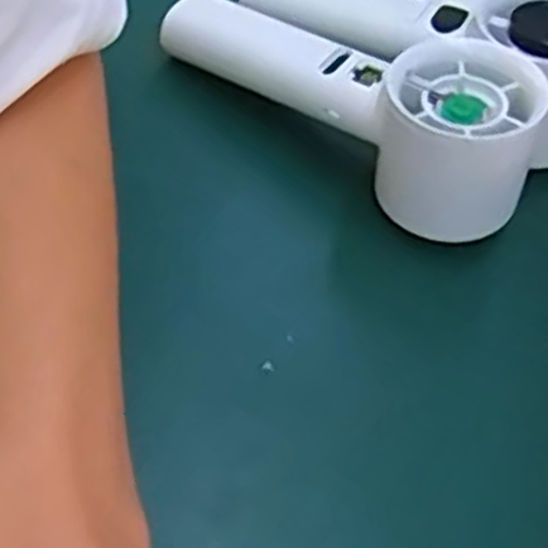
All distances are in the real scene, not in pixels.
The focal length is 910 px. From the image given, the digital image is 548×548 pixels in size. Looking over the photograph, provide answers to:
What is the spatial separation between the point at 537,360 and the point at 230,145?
0.15 meters

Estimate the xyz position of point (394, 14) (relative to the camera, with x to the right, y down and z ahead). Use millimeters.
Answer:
(50, -108, 379)

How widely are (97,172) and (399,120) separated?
10.7cm

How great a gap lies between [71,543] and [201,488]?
0.269ft

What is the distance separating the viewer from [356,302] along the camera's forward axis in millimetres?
349

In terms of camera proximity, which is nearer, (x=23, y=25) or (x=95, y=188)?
(x=23, y=25)

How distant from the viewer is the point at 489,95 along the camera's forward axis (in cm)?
33.4

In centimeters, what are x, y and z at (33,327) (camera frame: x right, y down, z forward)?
(-6.4, 1.4, 24.0)

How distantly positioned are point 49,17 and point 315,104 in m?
0.12

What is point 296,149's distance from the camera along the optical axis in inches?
14.94

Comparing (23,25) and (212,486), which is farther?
(212,486)

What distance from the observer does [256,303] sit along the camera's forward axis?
1.100ft

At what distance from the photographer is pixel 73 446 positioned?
0.734 ft

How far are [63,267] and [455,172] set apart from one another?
14.1cm

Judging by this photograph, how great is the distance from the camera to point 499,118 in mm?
324

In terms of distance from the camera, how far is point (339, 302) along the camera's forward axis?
34.5cm

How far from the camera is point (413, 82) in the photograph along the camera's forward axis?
1.100ft

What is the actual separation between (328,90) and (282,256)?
2.63 inches

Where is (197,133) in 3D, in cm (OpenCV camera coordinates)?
(-3.3, -6.0, 38.6)

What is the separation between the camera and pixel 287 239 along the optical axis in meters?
0.36
